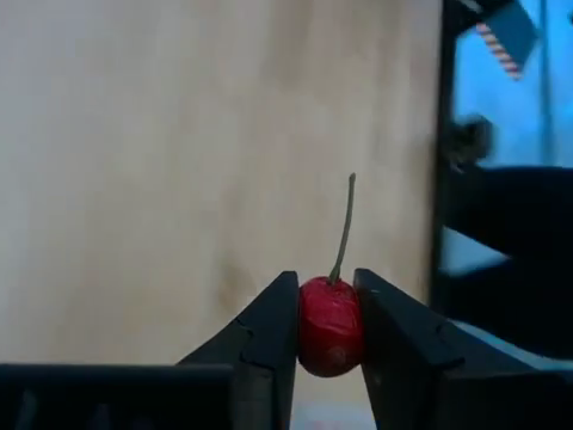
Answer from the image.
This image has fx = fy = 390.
pixel [393, 59] depth from viewpoint: 18.9 inches
more distant of pixel [419, 66] / pixel [282, 149]: pixel [419, 66]
true distance pixel [393, 59] to pixel [419, 66]: 1.9 inches
